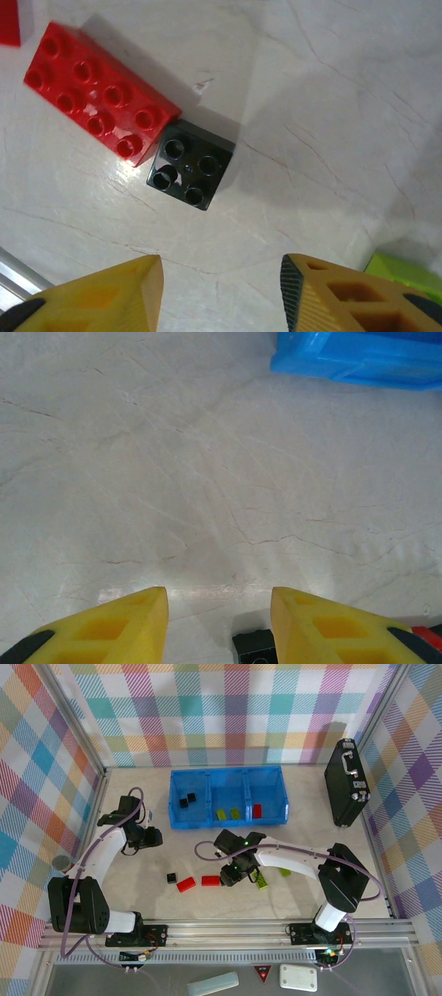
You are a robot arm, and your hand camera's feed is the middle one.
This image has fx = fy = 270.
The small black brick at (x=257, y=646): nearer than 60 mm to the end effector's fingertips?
No.
